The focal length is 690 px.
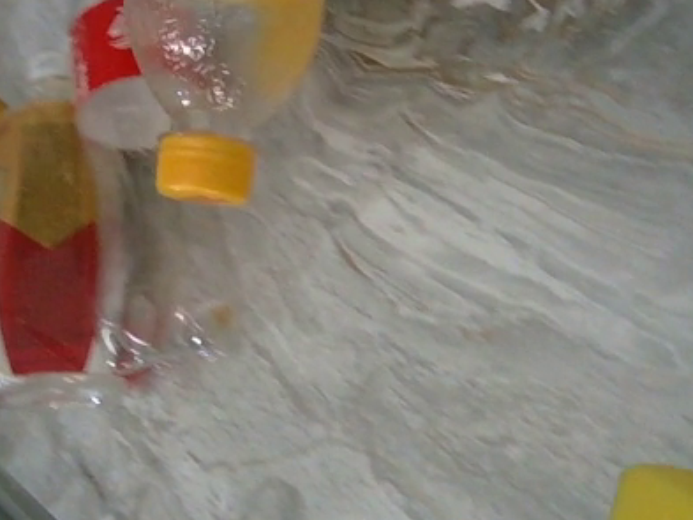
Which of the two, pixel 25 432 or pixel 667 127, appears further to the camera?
pixel 25 432

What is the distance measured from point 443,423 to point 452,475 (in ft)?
0.055

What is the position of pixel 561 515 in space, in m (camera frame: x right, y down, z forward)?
(0.064, 0.077, 0.218)

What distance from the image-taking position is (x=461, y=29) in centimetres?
26.2

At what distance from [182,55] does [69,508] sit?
260 millimetres

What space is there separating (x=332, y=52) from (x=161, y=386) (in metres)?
0.174

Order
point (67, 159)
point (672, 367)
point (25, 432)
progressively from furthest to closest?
point (25, 432), point (67, 159), point (672, 367)

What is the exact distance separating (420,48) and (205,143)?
107 mm

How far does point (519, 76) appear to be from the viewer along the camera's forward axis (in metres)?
0.247

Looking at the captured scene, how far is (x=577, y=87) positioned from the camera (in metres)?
0.235

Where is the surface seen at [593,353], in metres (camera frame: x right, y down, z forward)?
(0.075, 0.028, 0.221)

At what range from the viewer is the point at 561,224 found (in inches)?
9.12

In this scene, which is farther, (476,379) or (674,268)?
(476,379)

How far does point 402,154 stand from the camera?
268mm

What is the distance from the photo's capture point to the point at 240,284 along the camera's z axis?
0.305 meters

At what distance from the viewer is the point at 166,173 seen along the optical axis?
208mm

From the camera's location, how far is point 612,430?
0.214 m
